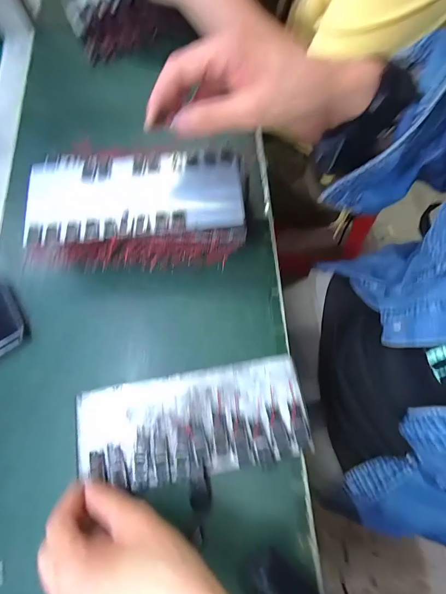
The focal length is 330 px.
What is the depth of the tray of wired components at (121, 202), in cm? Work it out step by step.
Edges: (25, 212), (244, 212)
Actual span ≈ 21.9 cm
Span in pixels = 244 - 25 = 219 px
Distance = focal length × actual span / span in pixels = 330 × 21.9 / 219 = 33.0 cm
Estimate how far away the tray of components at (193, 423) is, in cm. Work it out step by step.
Edges: (76, 450), (302, 401)
Actual span ≈ 20.5 cm
Span in pixels = √((302 - 76)² + (450 - 401)²) = 231 px
Distance = focal length × actual span / span in pixels = 330 × 20.5 / 231 = 29.3 cm
